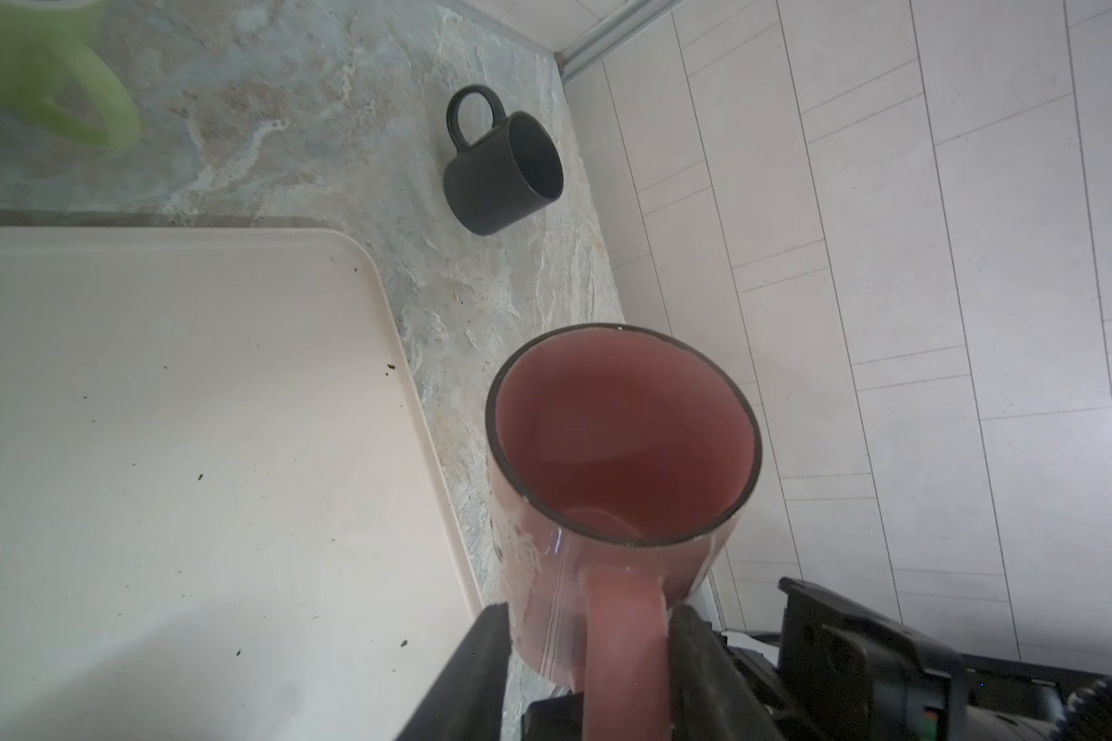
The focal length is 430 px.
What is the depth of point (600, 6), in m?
0.637
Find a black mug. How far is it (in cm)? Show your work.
Position in the image: (505, 173)
Edges: (444, 178), (541, 127)
Size in the image = √((541 − 444)² + (178 − 127)²) = 110 px
True size ≈ 11.1 cm
Depth = focal length × true size / size in the image = 430 × 11.1 / 110 = 43.4 cm
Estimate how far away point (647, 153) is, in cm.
71.4
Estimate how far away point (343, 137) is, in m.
0.371
